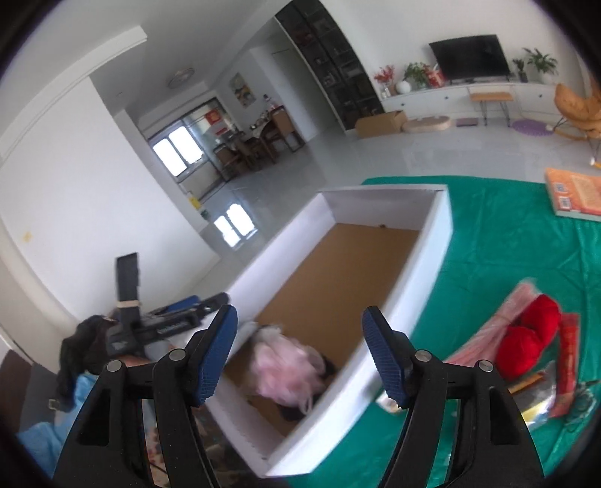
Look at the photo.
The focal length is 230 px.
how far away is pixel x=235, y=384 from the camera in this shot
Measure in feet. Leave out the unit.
1.2

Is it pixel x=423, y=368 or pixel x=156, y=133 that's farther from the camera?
pixel x=156, y=133

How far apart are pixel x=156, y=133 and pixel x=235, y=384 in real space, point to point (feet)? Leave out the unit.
17.5

